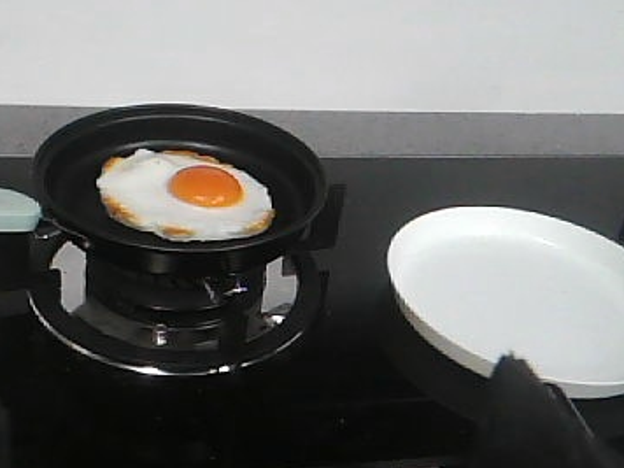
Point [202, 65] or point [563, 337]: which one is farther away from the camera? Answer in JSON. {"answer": "point [202, 65]"}
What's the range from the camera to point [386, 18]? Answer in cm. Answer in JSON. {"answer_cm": 76.0}
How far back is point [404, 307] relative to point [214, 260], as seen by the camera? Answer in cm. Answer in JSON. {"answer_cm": 8.9}
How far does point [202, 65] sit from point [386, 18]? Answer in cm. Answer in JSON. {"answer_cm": 16.6}
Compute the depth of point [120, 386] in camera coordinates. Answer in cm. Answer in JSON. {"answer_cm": 44.8}
